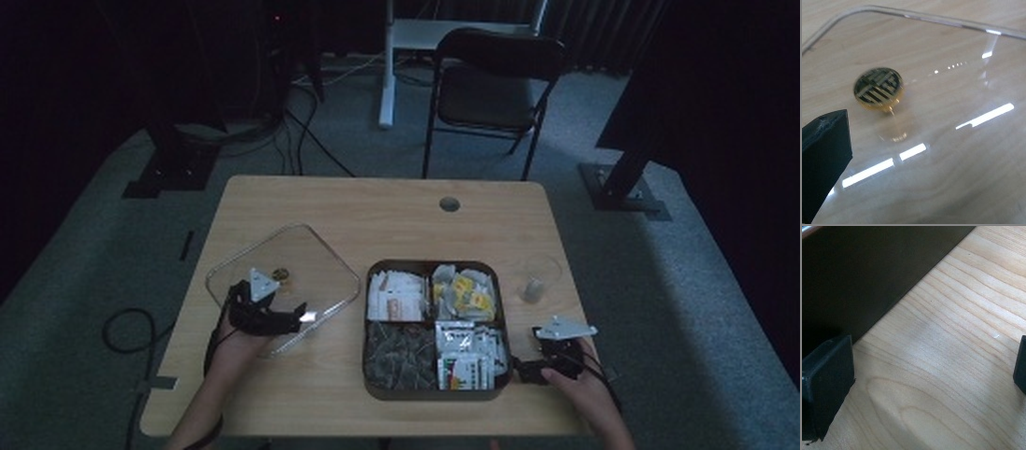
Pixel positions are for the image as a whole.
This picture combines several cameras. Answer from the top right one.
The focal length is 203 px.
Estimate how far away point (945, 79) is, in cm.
17.5
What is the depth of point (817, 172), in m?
0.07
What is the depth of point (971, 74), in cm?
17.6
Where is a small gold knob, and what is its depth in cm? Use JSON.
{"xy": [880, 88], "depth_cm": 13.1}
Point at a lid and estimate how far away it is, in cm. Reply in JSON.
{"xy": [937, 116], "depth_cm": 15.6}
